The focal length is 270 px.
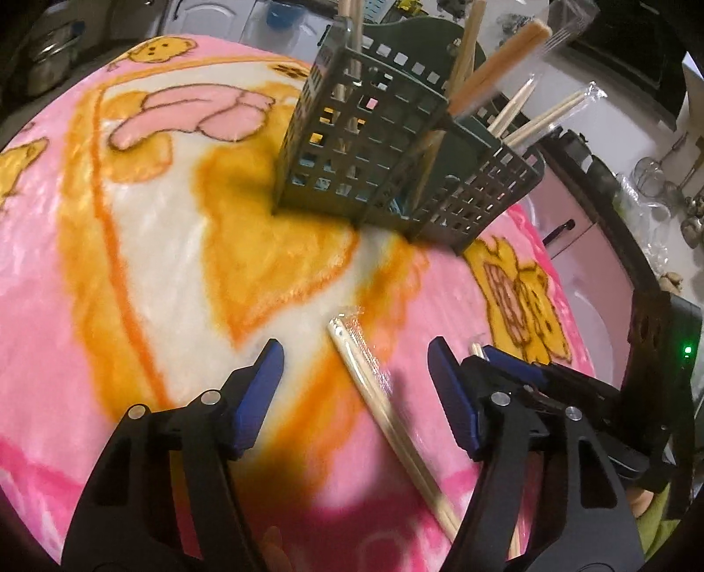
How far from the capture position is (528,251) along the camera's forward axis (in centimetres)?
36.0

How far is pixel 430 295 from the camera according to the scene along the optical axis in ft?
0.606

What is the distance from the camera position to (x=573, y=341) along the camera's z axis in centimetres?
29.6

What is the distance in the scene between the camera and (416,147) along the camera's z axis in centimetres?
13.9

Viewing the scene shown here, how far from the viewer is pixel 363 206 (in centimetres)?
17.8

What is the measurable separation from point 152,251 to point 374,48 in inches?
7.28

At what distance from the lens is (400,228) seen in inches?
7.98

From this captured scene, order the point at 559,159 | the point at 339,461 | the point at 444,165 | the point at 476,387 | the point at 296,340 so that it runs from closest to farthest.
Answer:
the point at 476,387 < the point at 339,461 < the point at 296,340 < the point at 444,165 < the point at 559,159

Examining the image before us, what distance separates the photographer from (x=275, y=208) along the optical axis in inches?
6.18

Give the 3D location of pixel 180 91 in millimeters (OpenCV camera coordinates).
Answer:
(-181, -200, 191)

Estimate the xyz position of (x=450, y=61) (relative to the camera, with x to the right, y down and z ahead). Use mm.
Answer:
(74, -164, 144)

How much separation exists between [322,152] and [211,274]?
86 mm

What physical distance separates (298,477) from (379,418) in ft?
0.156

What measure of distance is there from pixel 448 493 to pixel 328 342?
10.9cm

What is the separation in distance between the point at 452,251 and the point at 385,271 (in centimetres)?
9.3

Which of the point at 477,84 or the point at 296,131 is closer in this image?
the point at 477,84

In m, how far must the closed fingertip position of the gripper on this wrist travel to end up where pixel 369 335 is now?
0.017

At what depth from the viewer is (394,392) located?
0.130m

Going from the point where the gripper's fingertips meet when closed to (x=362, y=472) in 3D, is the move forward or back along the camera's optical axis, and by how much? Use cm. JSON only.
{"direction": "back", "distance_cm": 3.1}

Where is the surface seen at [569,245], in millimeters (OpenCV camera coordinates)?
(442, -71, 418)

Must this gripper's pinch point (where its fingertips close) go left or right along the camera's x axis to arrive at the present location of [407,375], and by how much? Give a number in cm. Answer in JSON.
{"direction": "right", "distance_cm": 3.0}

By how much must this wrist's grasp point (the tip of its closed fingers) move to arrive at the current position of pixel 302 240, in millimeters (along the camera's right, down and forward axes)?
(-29, -58, 28)

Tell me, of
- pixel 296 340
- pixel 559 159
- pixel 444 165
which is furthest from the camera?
pixel 559 159

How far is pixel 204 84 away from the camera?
0.216 metres

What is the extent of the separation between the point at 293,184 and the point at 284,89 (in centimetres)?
24.0

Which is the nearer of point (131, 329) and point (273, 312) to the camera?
point (131, 329)
